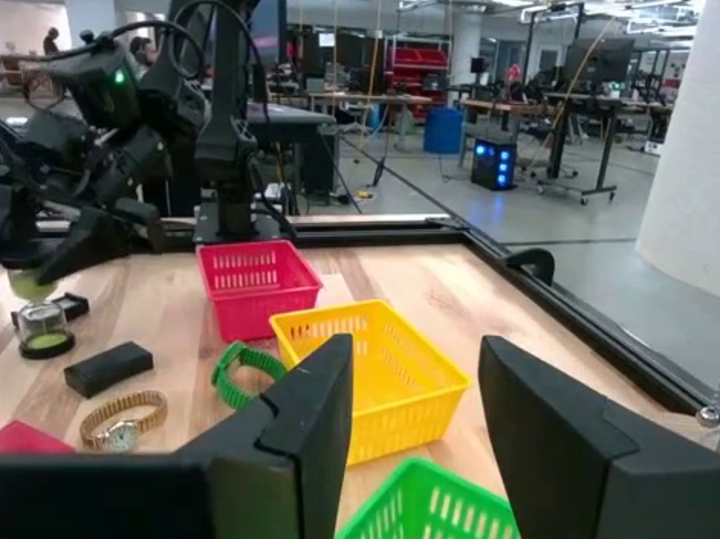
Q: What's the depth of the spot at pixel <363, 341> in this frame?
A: Roughly 47.3 cm.
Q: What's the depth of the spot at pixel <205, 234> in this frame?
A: Roughly 71.8 cm.
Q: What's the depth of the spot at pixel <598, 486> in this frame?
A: Roughly 5.8 cm.
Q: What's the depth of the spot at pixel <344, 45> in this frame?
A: Roughly 405.0 cm.
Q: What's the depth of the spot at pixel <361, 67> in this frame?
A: Roughly 416.3 cm.
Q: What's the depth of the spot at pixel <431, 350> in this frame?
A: Roughly 39.8 cm.
